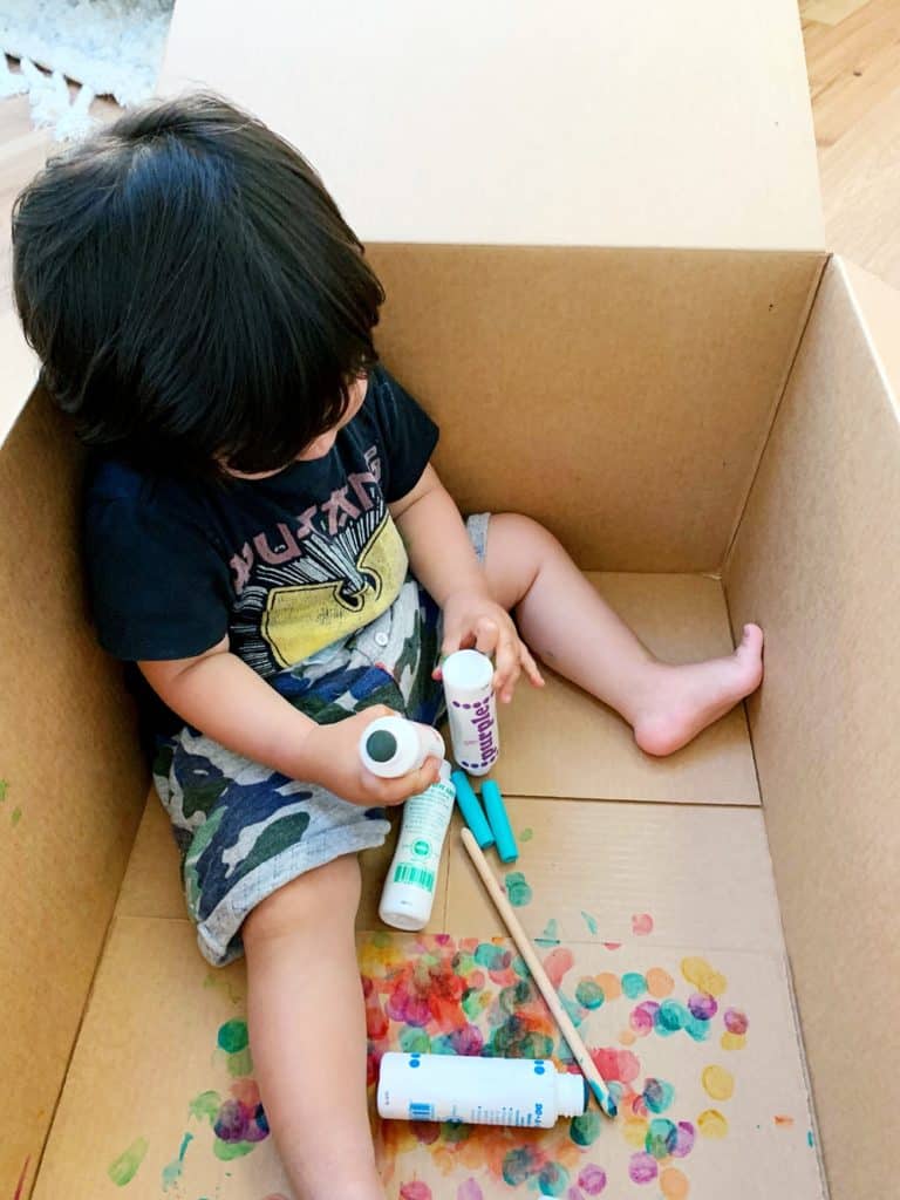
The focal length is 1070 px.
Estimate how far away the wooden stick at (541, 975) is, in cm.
65.4
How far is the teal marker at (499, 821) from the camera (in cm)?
71.8
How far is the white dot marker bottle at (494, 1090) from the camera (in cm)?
60.0
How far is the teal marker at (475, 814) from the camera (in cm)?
71.9
